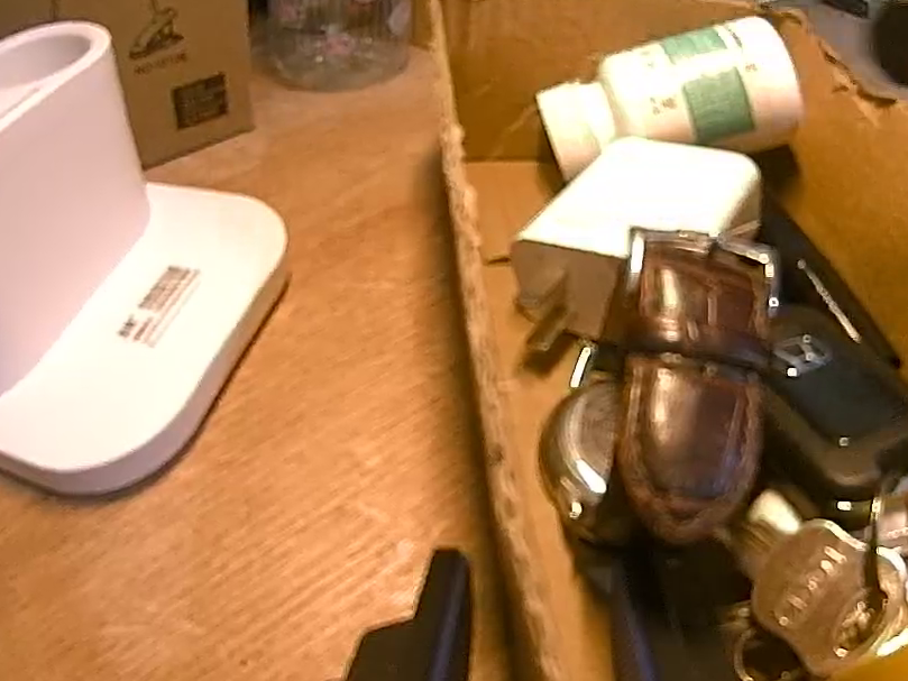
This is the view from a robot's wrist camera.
For the brown-strapped watch, the width is 2.0cm.
In camera coordinates, the brown-strapped watch has a depth of 9.8cm.
